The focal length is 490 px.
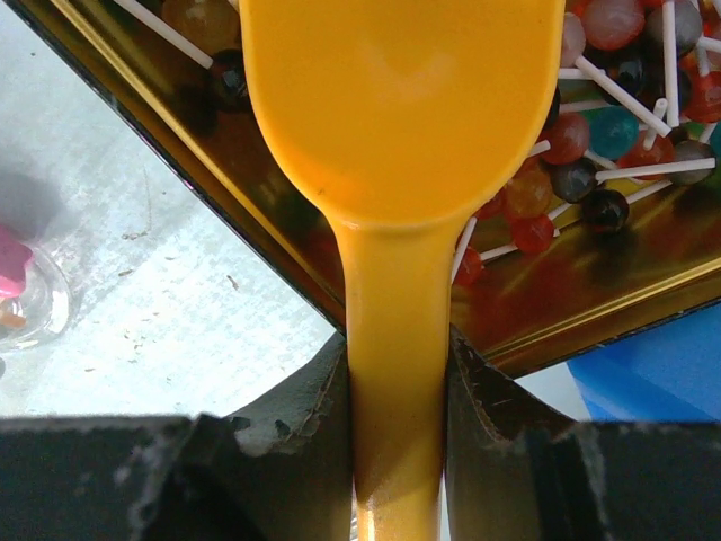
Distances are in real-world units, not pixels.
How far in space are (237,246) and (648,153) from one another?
0.133 meters

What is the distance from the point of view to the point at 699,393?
11.6 cm

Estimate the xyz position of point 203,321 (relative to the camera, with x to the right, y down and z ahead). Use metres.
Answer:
(-0.062, 0.020, 0.198)

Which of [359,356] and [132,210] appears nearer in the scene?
[359,356]

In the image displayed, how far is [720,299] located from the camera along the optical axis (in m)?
0.120

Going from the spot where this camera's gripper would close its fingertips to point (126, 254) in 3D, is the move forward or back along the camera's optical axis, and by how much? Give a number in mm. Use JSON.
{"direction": "forward", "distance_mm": 26}

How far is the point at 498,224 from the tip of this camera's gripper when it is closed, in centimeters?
4.7

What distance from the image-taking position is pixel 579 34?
11.1 cm

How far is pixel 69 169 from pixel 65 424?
140mm

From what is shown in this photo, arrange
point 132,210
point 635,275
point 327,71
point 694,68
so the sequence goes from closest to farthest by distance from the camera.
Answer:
point 327,71
point 694,68
point 635,275
point 132,210

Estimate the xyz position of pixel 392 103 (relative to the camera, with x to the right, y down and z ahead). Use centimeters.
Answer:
(0.6, -3.1, 9.0)

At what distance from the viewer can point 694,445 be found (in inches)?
1.21

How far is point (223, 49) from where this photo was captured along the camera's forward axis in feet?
0.394

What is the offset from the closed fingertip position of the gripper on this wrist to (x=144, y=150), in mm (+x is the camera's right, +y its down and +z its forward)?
(-75, -54, 1)

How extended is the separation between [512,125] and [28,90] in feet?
0.422

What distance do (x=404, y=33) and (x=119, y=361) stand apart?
0.185 meters

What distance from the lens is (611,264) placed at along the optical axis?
14.3 cm

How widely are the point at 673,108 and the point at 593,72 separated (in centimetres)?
2.2

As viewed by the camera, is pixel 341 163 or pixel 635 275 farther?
pixel 635 275

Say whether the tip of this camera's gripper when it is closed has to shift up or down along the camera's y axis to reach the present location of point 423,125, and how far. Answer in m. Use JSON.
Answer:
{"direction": "up", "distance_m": 0.045}

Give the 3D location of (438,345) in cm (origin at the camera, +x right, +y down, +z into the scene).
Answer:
(1.7, 1.6, 10.3)

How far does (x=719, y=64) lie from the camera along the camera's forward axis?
114 millimetres

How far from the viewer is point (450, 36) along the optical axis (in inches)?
3.43

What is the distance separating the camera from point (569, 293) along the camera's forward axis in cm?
14.6

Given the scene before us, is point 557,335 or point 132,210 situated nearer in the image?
point 557,335

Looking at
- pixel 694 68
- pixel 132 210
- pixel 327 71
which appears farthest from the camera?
pixel 132 210

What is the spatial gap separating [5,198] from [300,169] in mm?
118
